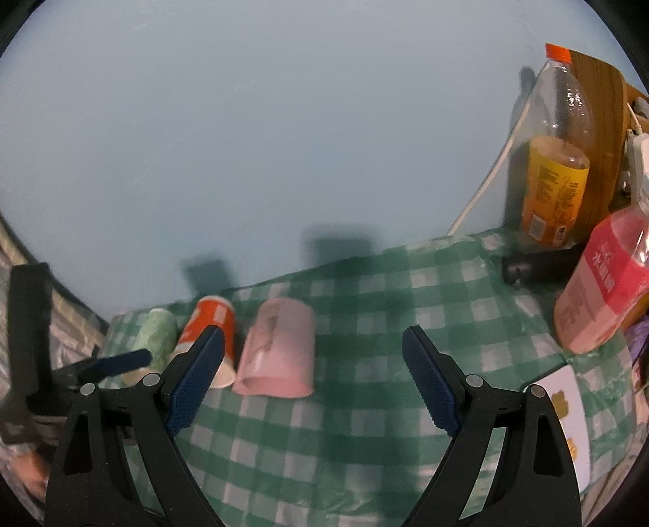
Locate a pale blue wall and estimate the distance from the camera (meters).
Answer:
(284, 121), 0.228 meters

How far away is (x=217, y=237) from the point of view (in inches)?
13.42

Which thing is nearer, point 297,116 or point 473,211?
point 297,116

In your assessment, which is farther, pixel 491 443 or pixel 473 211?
pixel 473 211

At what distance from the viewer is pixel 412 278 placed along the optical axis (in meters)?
0.310

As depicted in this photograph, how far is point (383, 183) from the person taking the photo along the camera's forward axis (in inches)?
10.94

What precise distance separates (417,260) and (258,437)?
0.302m

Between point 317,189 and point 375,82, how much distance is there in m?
0.141

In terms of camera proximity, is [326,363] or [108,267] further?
[108,267]

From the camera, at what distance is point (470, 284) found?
0.876ft

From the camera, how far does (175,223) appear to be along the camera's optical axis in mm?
322

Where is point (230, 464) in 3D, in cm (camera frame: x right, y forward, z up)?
(-9.9, 21.1, -23.6)

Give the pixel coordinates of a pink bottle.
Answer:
(604, 283)

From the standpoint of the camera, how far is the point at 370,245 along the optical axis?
0.348 meters

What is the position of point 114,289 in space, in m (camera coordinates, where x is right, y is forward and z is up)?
(-0.469, 0.448, -0.062)

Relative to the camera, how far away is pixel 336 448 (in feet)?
0.655

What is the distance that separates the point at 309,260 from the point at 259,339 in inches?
6.34

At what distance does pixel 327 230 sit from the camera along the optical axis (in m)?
0.331

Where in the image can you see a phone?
(568,409)

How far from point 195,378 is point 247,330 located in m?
0.281

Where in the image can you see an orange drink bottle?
(554, 170)
